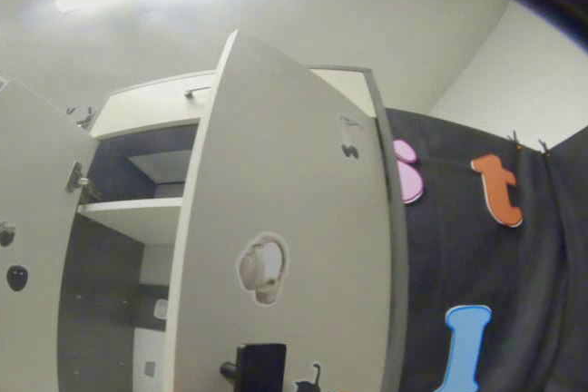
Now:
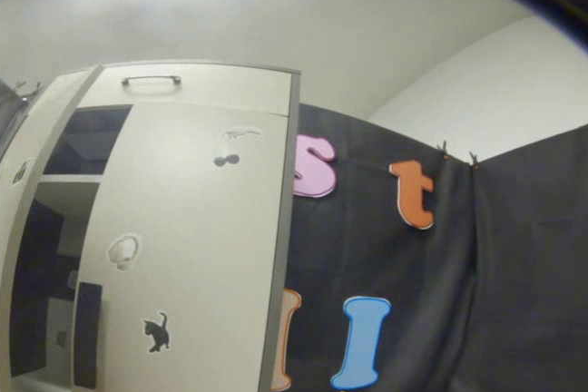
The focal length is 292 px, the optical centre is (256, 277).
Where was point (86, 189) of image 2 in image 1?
[166, 213]
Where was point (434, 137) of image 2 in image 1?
[502, 127]
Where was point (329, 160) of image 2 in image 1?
[412, 162]
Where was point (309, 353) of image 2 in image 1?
[413, 369]
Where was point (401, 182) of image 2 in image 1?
[485, 179]
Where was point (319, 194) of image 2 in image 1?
[410, 199]
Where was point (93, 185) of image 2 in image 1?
[174, 209]
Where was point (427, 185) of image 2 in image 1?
[510, 179]
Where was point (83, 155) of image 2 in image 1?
[154, 178]
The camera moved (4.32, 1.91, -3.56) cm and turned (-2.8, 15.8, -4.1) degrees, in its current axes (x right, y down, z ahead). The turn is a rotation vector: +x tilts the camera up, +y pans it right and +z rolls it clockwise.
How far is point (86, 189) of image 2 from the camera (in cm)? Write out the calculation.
Same point in image 1: (166, 213)
Lens distortion: too large to triangulate
Estimated depth ≈ 41.4 cm
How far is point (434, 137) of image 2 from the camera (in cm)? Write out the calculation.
Same point in image 1: (502, 127)
Lens distortion: too large to triangulate
Estimated depth ≈ 113.7 cm
